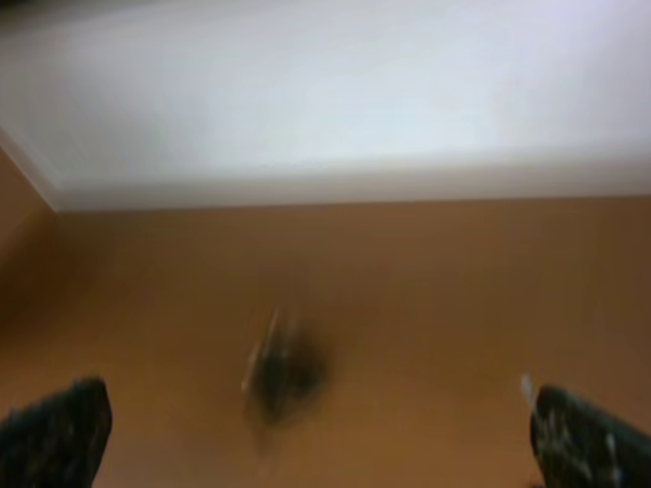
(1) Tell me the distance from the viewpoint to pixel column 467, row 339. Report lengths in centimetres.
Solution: 53.9
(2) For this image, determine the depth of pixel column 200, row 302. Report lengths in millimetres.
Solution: 700
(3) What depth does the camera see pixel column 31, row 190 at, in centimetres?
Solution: 103.4
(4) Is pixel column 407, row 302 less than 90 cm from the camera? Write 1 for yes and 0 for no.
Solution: 1
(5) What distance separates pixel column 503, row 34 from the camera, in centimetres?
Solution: 59.6
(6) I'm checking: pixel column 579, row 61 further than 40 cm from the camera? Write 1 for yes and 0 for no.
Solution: 1
